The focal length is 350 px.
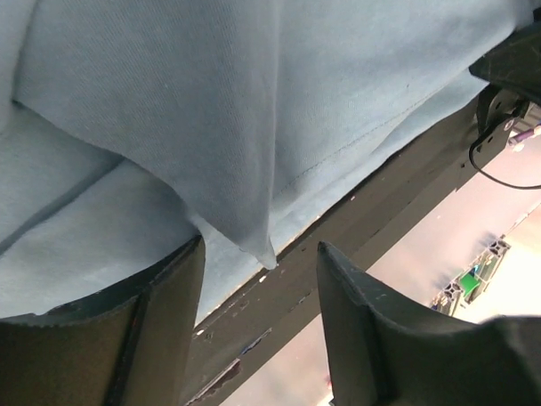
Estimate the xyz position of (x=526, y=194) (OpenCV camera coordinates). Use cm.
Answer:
(40.6, -1.3, 54.3)

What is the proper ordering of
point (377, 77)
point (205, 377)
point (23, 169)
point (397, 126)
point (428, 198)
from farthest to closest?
point (428, 198)
point (205, 377)
point (397, 126)
point (377, 77)
point (23, 169)

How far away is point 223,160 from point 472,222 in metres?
0.431

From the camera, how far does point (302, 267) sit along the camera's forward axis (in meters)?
0.244

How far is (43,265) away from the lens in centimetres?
12.6

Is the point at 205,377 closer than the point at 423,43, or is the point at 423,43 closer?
the point at 423,43

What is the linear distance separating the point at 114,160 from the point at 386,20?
0.117 metres

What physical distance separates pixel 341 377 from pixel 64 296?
0.114m

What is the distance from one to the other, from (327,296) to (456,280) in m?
0.628

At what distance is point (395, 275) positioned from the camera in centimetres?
38.8

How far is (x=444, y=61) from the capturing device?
15.5 centimetres

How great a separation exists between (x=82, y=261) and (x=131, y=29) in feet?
0.293

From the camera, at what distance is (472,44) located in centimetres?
15.8

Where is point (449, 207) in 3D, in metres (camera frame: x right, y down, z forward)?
(0.183, 0.005, 0.351)

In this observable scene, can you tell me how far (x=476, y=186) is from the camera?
36.2 cm

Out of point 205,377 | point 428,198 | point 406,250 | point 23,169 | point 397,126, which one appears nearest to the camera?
point 23,169

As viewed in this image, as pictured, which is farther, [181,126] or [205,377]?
[205,377]

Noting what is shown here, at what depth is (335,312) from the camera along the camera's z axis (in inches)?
3.98

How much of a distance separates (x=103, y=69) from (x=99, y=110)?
0.012 metres

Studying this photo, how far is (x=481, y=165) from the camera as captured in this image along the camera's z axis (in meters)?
0.320

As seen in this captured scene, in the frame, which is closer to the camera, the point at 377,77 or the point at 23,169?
the point at 23,169

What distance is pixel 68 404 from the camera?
58 millimetres

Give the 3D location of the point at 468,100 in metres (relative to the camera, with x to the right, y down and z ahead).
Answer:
(0.119, -0.062, 0.206)
